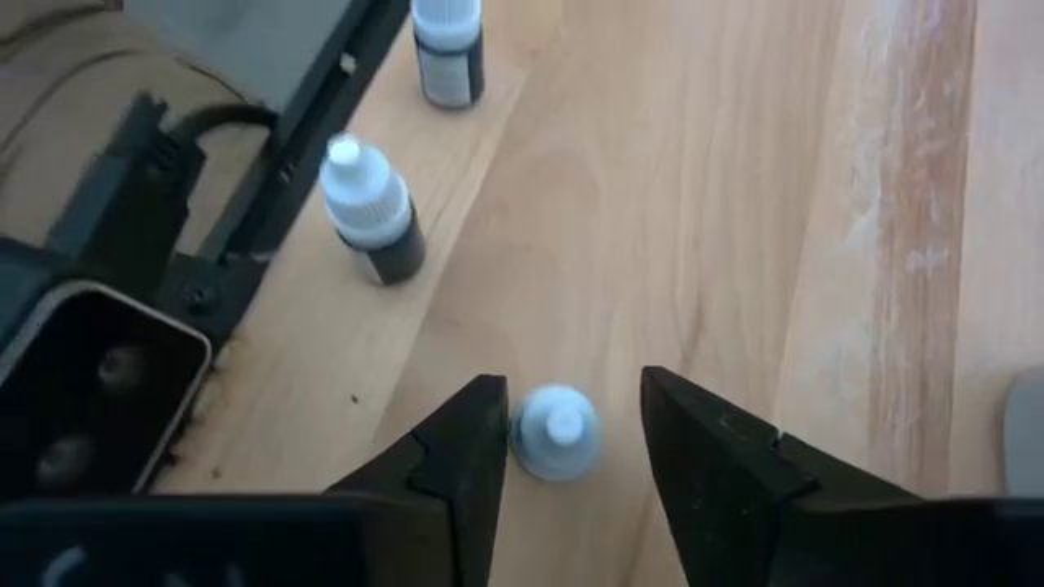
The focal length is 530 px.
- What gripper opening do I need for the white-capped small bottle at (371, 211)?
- ~1.7 cm
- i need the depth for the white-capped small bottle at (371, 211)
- ~10.8 cm
